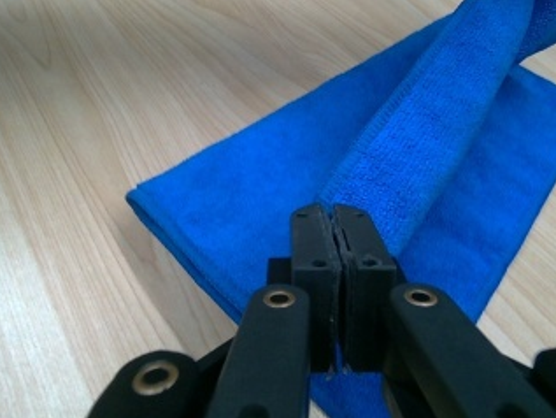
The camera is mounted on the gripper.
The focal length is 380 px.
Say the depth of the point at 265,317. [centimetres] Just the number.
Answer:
6.4
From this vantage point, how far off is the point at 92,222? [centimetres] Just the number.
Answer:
17.3
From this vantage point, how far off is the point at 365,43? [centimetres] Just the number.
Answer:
28.3
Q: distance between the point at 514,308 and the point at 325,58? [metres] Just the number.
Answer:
0.194
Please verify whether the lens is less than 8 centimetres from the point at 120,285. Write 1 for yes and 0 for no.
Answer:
0
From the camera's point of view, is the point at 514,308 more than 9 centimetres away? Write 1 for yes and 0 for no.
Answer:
1
